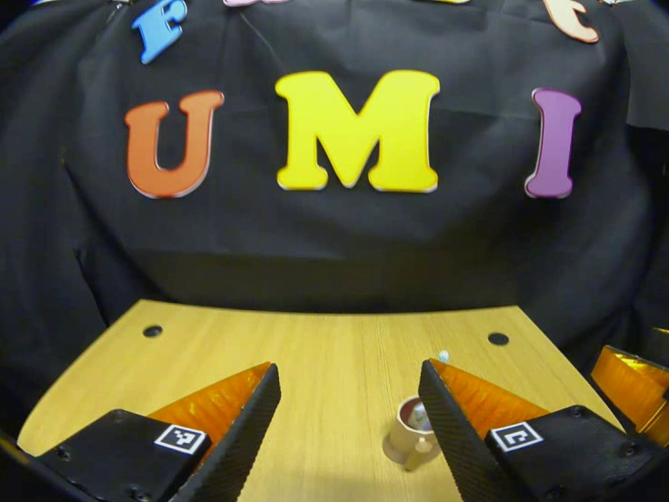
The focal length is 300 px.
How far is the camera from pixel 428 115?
1.318ft

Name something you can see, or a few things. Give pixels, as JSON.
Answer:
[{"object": "cup", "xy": [411, 433]}]

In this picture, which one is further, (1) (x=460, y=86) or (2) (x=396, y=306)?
(2) (x=396, y=306)

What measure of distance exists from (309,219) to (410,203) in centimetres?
16.9

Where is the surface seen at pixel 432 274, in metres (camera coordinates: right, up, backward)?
(0.178, -0.048, -0.507)

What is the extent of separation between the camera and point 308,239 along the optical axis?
1.616ft

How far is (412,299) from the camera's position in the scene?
1.745 feet

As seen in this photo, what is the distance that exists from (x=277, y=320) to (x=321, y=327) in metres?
0.08

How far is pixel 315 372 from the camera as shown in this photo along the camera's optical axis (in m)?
0.40

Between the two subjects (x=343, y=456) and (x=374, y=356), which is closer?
(x=343, y=456)

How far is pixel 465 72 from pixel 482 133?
127mm

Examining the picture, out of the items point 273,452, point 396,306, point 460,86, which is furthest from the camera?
point 396,306

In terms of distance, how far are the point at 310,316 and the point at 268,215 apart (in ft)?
0.76

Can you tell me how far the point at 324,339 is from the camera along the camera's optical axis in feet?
1.58

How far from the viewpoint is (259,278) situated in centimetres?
53.0

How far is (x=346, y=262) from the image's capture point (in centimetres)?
50.2

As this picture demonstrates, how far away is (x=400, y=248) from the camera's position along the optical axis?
0.48 meters

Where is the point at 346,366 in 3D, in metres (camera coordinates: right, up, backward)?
(0.017, -0.203, -0.419)
